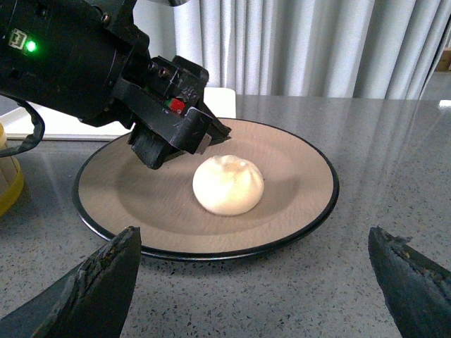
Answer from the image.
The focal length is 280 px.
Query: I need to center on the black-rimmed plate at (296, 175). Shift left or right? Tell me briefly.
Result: Should be right.
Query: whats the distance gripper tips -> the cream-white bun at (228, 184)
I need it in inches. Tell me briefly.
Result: About 4.3 inches.
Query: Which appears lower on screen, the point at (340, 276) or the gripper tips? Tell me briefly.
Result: The point at (340, 276) is lower in the photo.
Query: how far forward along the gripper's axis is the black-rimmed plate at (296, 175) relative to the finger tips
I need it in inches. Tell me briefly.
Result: Looks like 5.9 inches.
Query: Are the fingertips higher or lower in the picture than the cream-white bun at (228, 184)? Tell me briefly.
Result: The fingertips are lower in the picture.
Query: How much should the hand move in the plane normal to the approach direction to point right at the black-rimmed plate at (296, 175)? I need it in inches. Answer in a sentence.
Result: Move 2.3 inches right and 2.5 inches down.
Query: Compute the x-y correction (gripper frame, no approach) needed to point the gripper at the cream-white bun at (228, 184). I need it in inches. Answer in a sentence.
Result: Go 0.2 inches left and 1.7 inches down.
